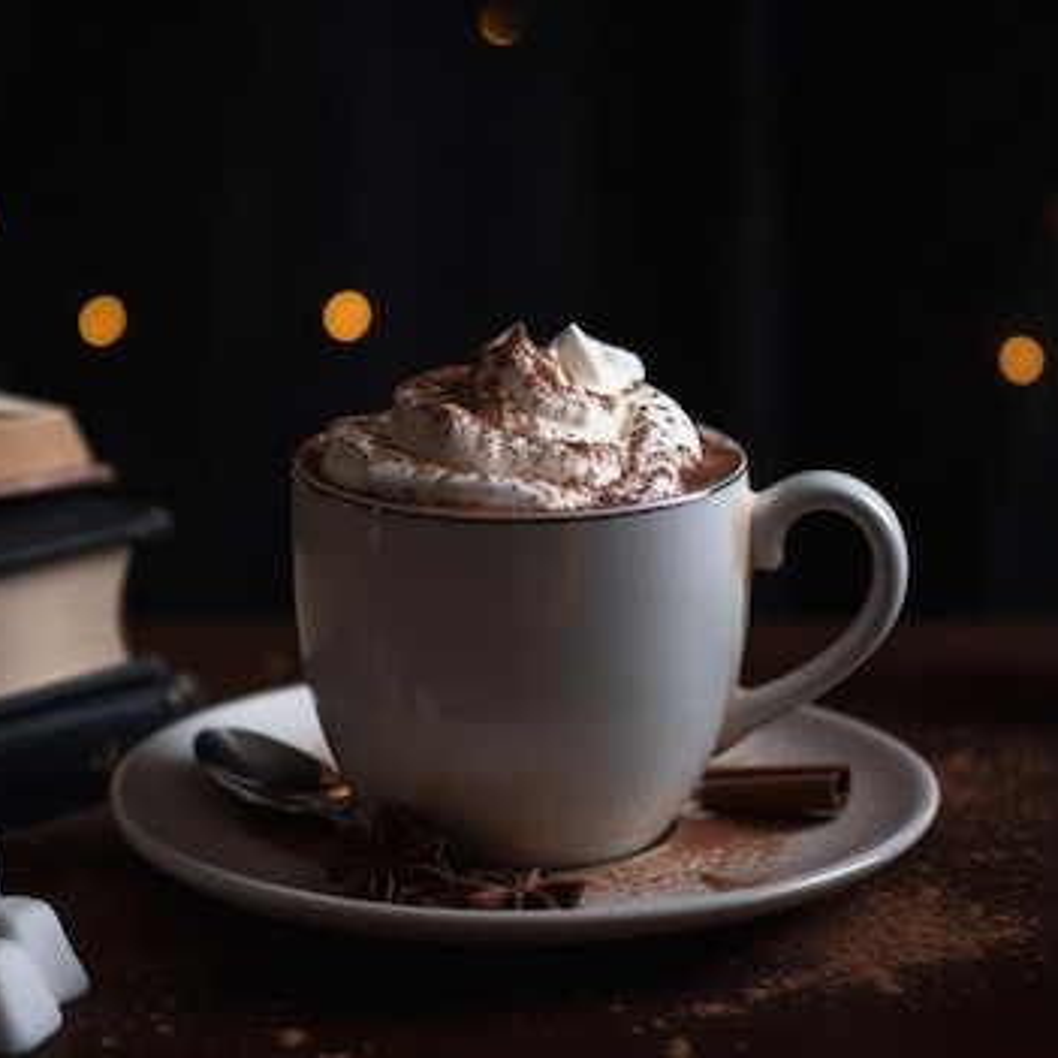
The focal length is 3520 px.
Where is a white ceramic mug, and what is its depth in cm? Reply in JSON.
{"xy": [559, 655], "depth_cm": 64.3}
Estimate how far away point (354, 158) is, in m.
0.939
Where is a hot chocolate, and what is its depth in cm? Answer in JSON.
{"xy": [525, 435], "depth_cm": 64.9}
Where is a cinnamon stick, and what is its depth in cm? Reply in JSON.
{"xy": [779, 788], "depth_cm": 69.2}
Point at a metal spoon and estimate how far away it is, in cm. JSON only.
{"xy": [272, 773], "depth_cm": 70.6}
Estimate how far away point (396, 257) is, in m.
0.954
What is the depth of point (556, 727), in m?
0.648
